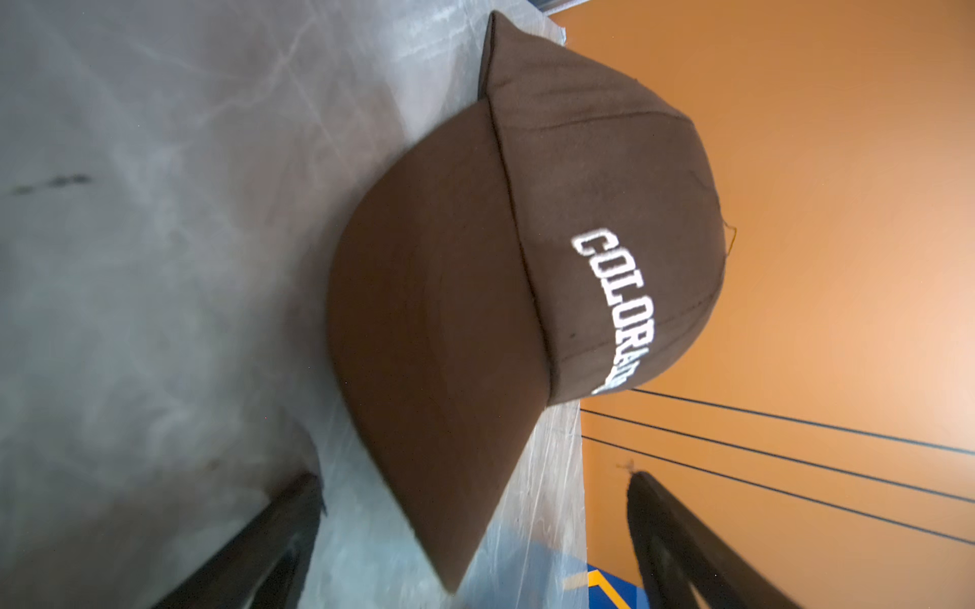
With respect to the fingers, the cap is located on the right.
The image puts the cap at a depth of 0.134m.
